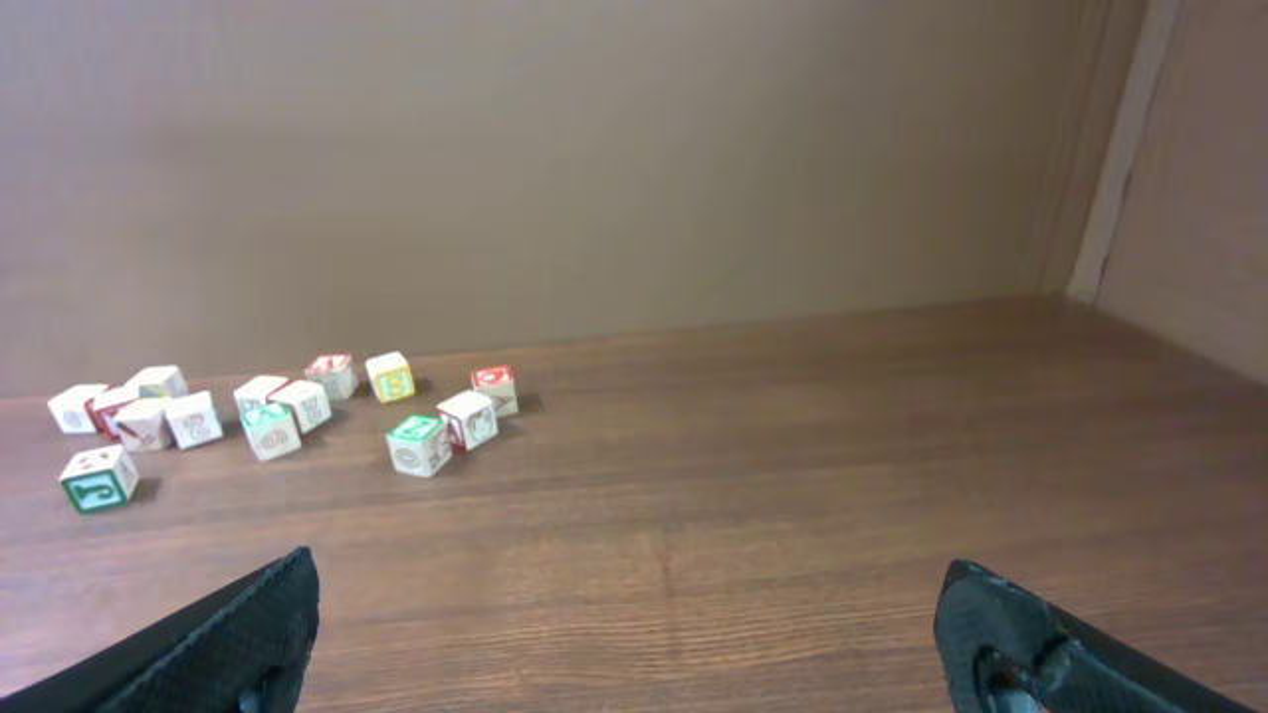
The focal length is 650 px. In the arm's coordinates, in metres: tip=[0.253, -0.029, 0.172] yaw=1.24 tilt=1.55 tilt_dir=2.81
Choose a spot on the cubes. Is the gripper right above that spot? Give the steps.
Cubes: pixel (419, 440)
Where the gripper would land: below the image
Offset right in the image ≈ -0.150 m
Offset up in the image ≈ 0.291 m
Image right, in the arm's axes = (cos(yaw), sin(yaw)) = (cos(1.24), sin(1.24)) = (0.325, 0.946)
Image up, in the arm's axes = (-sin(yaw), cos(yaw)) = (-0.946, 0.325)
Move = offset right × image right + offset up × image up = -0.150 × (0.325, 0.946) + 0.291 × (-0.946, 0.325) = (-0.324, -0.047) m
New position = tip + move = (0.253, -0.029) + (-0.324, -0.047) = (-0.071, -0.076) m
Distance to move = √((-0.324)² + (-0.047)²) = 0.327 m
Lined up (within 0.02 m)? 0.327 ≥ 0.02, so no
